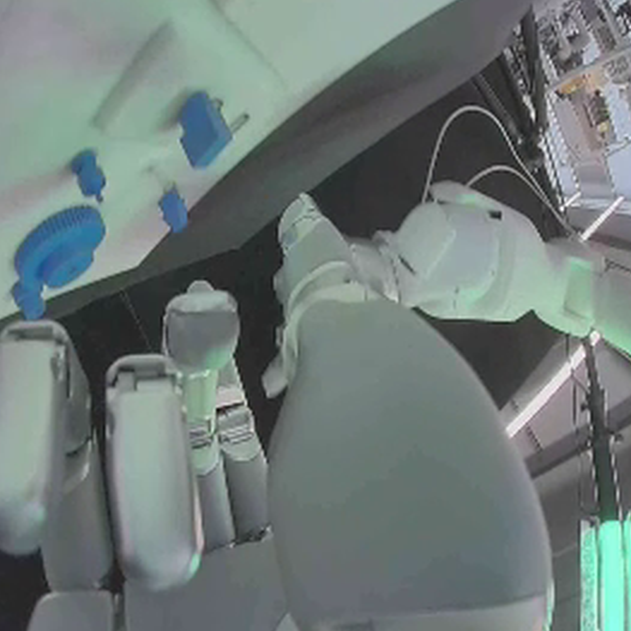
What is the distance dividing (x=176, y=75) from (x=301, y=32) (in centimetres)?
6.7

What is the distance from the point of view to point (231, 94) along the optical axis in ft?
0.534

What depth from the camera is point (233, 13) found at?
0.350 feet

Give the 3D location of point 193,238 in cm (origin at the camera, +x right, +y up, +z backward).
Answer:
(-16.2, 8.4, -41.0)

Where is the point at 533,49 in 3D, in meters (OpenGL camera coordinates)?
(0.423, 0.416, -0.471)

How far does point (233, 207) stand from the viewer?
16.29 inches

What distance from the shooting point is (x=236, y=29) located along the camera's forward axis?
122mm

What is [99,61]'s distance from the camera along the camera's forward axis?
0.088 metres

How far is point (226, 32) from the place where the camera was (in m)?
0.122

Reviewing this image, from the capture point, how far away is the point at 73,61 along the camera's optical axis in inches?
3.10

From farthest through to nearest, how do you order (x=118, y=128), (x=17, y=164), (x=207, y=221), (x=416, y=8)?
(x=207, y=221) → (x=416, y=8) → (x=118, y=128) → (x=17, y=164)

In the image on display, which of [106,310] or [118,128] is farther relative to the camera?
[106,310]

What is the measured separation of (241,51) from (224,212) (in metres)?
0.275

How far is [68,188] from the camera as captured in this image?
13.4 centimetres

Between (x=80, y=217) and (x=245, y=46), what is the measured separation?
118mm

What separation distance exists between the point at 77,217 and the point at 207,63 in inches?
4.00

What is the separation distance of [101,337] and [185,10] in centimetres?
72.6

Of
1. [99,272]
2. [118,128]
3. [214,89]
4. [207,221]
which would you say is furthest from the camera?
[207,221]

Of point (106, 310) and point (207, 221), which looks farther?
point (106, 310)

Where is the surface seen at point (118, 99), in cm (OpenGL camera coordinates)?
(-8.0, 7.4, -10.9)

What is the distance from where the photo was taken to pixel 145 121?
0.130m

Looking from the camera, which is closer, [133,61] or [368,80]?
[133,61]

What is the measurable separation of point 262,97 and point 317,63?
0.040 meters
